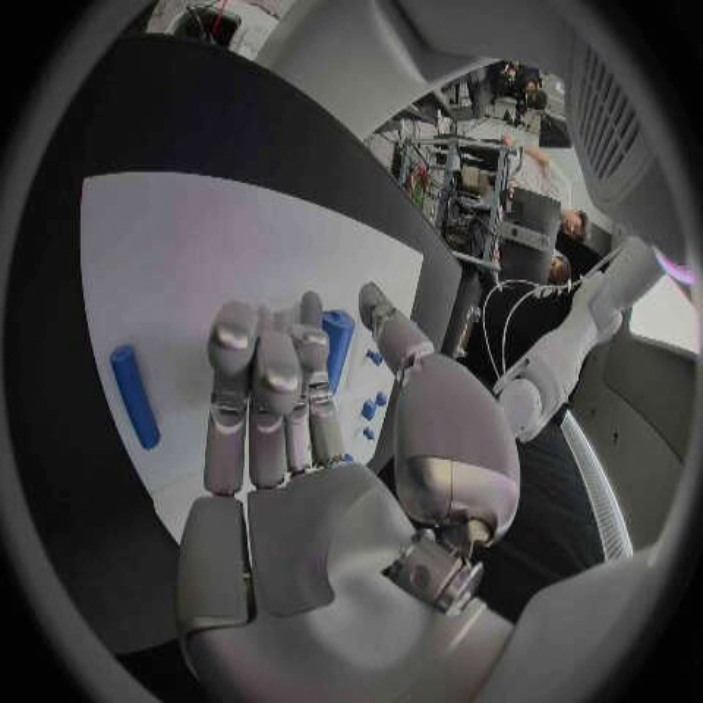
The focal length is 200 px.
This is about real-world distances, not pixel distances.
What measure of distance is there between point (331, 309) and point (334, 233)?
57mm

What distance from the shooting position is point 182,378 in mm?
101

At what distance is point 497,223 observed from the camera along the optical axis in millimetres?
893

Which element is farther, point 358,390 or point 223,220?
point 358,390

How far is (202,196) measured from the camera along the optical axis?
7.9 cm

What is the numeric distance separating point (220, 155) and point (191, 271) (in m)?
0.057

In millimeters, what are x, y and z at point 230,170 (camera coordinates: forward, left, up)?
(86, 69, 85)

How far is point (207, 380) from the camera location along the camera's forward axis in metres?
0.115

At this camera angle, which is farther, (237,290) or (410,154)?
(410,154)

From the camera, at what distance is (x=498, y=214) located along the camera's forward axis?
34.92 inches

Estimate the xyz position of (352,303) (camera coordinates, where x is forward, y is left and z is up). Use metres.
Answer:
(0.205, -0.006, 0.039)

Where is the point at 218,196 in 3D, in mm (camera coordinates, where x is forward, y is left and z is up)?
(86, 74, 71)

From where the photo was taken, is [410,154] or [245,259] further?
[410,154]

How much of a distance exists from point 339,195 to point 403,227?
0.125m

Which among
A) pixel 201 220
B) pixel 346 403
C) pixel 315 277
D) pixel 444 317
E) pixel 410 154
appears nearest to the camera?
pixel 201 220

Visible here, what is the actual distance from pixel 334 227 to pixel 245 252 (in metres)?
0.079

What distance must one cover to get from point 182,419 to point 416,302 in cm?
36.8

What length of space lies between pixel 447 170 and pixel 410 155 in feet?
1.135

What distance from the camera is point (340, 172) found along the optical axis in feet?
0.467

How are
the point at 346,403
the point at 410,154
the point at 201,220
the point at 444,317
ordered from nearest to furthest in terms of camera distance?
the point at 201,220 < the point at 346,403 < the point at 444,317 < the point at 410,154

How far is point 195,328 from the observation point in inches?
3.96

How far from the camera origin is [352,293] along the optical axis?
0.658ft

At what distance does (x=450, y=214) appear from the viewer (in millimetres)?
1056
